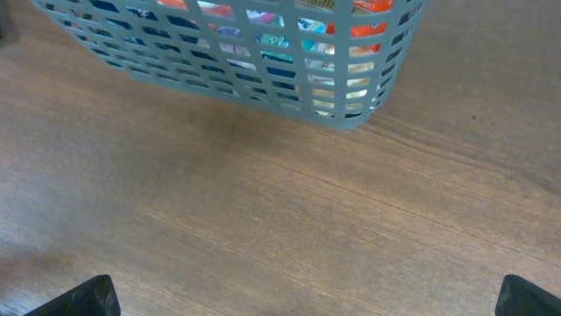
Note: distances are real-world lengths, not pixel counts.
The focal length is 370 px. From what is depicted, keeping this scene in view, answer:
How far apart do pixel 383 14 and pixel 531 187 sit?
0.27 meters

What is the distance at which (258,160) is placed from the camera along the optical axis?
420mm

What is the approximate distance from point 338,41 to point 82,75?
0.39m

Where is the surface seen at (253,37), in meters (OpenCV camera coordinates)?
(-0.019, -0.090, 0.277)

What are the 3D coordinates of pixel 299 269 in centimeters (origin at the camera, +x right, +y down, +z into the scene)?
(1.9, 11.1, 36.7)

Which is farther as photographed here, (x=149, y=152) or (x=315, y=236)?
(x=149, y=152)

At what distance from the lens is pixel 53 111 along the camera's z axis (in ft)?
1.59

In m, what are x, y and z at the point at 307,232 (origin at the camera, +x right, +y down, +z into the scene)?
(0.028, 0.076, 0.381)

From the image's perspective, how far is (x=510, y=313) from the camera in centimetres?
8.4

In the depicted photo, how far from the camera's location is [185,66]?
380 mm

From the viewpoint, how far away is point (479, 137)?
0.39m

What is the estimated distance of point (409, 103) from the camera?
42.1 centimetres

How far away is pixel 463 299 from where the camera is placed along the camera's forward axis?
0.33 meters

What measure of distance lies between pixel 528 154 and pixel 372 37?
260 millimetres

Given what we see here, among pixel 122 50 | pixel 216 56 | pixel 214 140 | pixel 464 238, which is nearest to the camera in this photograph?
pixel 216 56

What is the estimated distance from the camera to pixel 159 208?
0.41 metres

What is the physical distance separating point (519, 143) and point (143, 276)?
16.67 inches

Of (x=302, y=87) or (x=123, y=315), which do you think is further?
(x=123, y=315)

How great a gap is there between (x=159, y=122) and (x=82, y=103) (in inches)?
4.31

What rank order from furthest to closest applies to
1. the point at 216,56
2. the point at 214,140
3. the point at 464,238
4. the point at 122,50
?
the point at 214,140, the point at 122,50, the point at 464,238, the point at 216,56

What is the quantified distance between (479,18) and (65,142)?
538 millimetres

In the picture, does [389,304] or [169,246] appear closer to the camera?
[389,304]

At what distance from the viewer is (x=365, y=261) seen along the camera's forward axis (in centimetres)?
36.0
